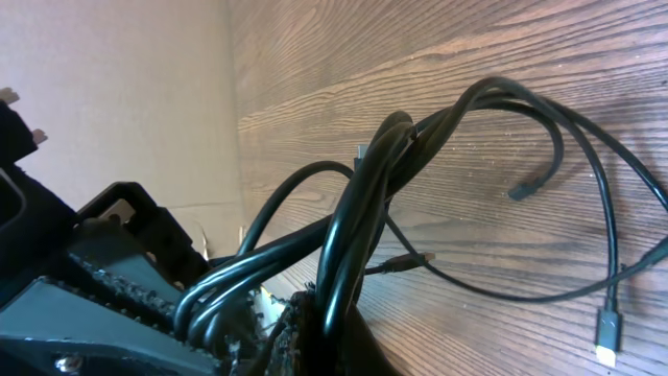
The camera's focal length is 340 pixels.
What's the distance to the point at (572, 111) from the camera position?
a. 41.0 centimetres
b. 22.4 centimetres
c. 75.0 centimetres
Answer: b
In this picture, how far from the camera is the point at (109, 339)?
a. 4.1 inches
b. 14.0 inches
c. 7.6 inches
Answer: a
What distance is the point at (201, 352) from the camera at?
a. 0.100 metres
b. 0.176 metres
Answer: a
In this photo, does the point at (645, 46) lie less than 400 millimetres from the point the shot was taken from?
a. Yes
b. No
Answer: a
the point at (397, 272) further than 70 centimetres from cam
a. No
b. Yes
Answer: a
